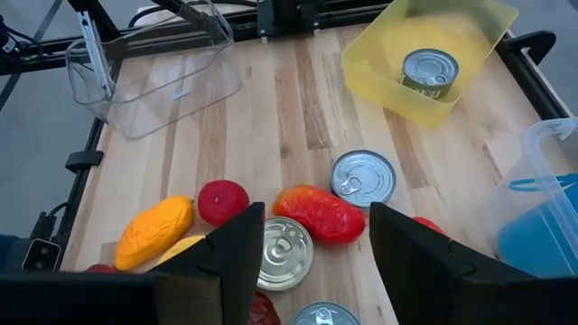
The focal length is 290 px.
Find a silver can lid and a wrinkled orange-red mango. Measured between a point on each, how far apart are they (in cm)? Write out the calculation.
Silver can lid: pixel (362, 171), depth ~ 40.1 cm
Wrinkled orange-red mango: pixel (159, 225), depth ~ 37.3 cm
Gap in the image plane ~ 27.4 cm
Depth gap = 40.1 - 37.3 = 2.8 cm
Total distance = sqrt(gap in the image plane**2 + depth gap**2) = sqrt(27.4**2 + 2.8**2) = 27.5 cm
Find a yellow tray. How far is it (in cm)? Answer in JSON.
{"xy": [461, 27], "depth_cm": 55.5}
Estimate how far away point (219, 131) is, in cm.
49.9
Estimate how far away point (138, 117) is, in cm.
47.6
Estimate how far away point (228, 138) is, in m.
0.489
